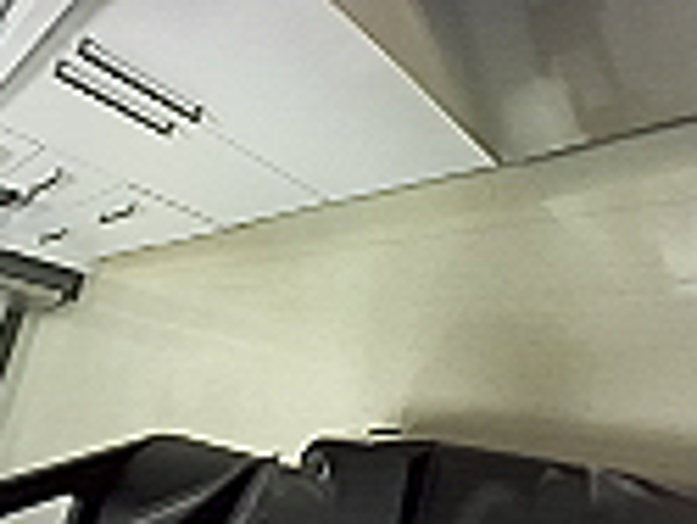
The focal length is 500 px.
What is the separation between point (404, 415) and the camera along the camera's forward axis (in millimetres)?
1093

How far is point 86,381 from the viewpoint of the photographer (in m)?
2.212

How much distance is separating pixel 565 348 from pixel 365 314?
1.625 ft

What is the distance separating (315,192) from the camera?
128.7 cm

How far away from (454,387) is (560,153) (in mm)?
534

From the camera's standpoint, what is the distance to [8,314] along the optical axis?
116.98 inches

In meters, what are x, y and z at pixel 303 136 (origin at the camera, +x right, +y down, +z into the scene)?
(-0.091, -0.259, 1.037)

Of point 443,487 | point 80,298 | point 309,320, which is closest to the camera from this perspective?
point 443,487

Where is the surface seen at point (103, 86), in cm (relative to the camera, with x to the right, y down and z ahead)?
(-46.4, -33.4, 96.0)

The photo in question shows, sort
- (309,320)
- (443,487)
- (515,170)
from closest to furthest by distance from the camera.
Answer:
(443,487), (515,170), (309,320)

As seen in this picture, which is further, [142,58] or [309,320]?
[309,320]

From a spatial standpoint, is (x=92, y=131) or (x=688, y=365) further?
(x=92, y=131)

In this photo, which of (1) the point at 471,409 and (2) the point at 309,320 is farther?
(2) the point at 309,320

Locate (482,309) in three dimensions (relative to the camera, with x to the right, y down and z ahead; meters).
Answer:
(0.281, 0.099, 1.051)

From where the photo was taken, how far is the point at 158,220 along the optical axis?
1.690 meters

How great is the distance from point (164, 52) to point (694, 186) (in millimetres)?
931

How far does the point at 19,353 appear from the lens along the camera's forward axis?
2.934 m

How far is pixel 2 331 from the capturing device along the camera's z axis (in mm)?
2946

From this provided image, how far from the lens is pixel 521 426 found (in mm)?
926

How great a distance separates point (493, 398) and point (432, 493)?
0.920 feet

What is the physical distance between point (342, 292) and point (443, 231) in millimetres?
323

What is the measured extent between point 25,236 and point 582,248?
2188 millimetres

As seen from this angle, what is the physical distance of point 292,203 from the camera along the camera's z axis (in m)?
1.381
